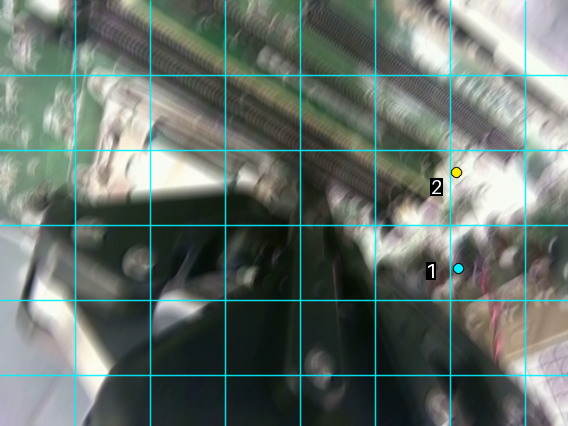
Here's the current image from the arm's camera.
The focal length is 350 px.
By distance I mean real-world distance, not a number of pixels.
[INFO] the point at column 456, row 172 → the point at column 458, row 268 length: 57 millimeters.
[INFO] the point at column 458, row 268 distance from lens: 175 millimeters.
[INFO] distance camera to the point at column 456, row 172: 144 millimeters.
